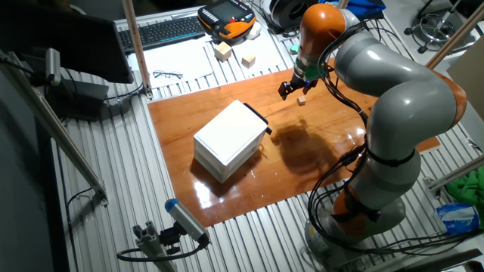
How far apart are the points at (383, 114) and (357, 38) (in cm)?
24.8
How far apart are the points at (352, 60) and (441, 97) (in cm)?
22.6
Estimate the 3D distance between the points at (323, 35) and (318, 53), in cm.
7.8
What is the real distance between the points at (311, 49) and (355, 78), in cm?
22.7
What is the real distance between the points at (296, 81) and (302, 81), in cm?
2.2
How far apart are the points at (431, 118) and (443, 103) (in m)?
0.040
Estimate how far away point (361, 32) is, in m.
0.888
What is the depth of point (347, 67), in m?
0.862
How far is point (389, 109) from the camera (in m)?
0.715
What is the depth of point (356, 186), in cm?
92.8
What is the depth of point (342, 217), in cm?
95.9
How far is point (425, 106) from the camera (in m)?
0.697
